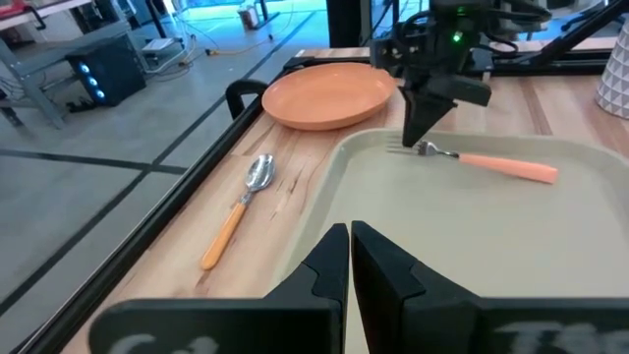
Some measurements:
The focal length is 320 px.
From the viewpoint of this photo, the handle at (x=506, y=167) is 0.41 m away.
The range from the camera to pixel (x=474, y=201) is 0.38 m.
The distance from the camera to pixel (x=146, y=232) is 0.40 m.
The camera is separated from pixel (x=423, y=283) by 0.06 m.
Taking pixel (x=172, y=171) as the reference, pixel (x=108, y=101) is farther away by 1.01 m.
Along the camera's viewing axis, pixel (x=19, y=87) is 2.86 m out.
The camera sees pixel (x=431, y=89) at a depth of 0.31 m.
